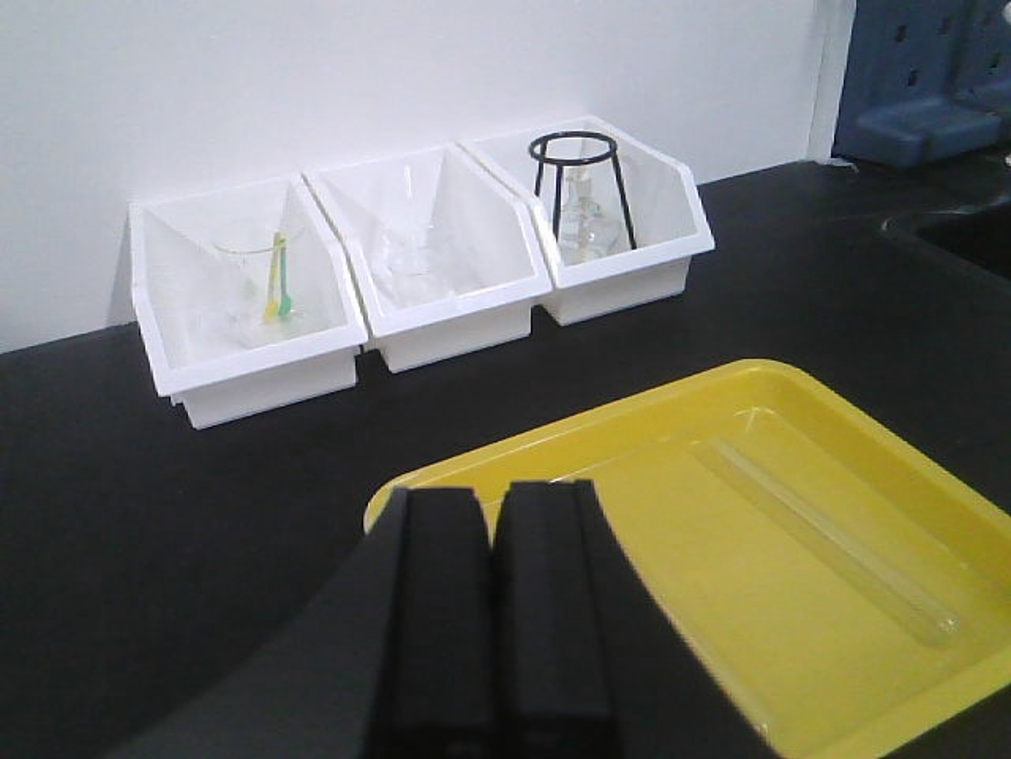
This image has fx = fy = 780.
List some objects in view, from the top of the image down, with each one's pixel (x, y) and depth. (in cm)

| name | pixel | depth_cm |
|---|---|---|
| blue plastic container | [910, 95] | 96.0 |
| black ring stand | [537, 149] | 75.9 |
| white plastic bin | [672, 226] | 71.3 |
| clear glass bottle | [586, 233] | 75.2 |
| white plastic bin | [446, 261] | 78.6 |
| white plastic bin | [244, 299] | 71.9 |
| clear plastic stick | [890, 589] | 43.7 |
| yellow tray | [850, 595] | 43.6 |

